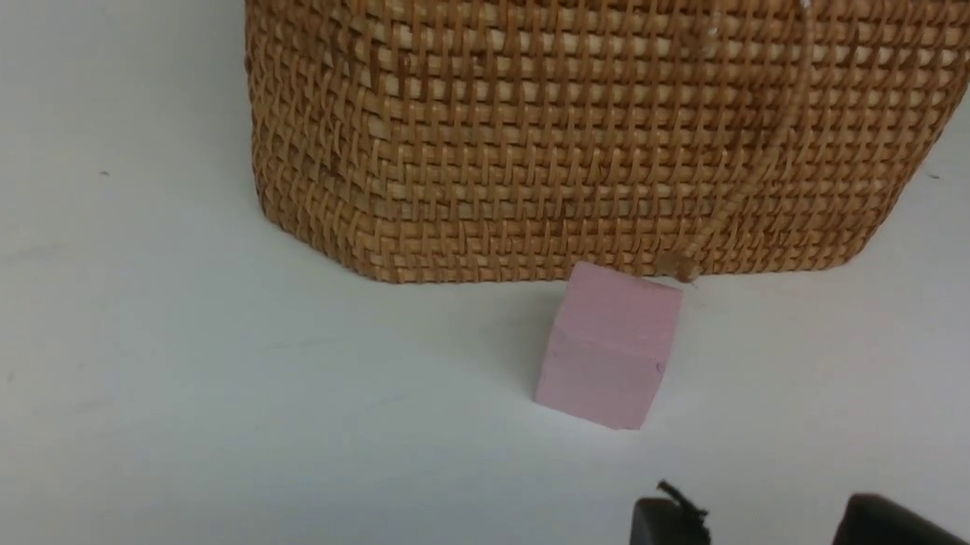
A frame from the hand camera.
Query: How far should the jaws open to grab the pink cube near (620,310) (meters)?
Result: ~0.034 m
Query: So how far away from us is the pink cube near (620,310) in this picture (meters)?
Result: ~0.252 m
